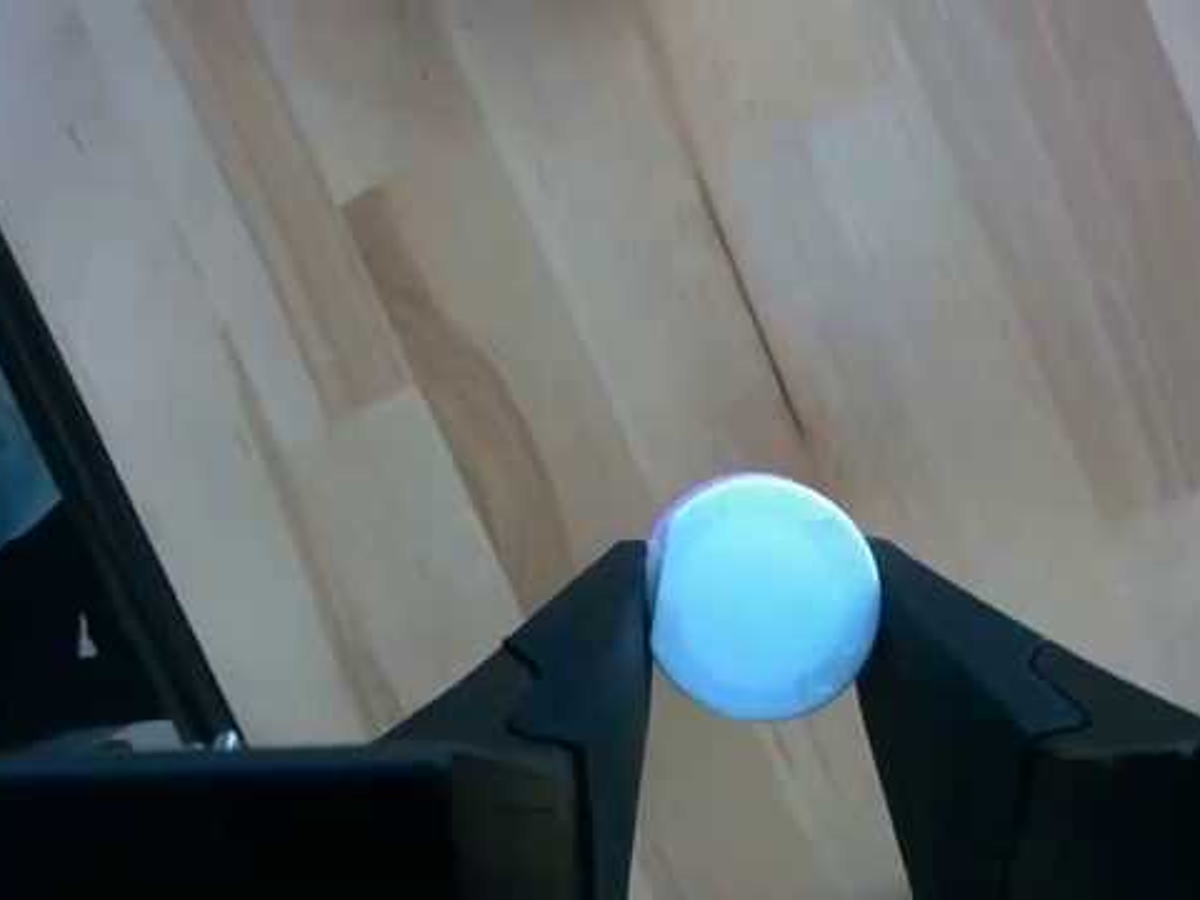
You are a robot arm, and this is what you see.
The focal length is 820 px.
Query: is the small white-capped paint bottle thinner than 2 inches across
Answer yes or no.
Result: yes
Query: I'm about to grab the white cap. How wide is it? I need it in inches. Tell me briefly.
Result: The white cap: about 1.0 inches.
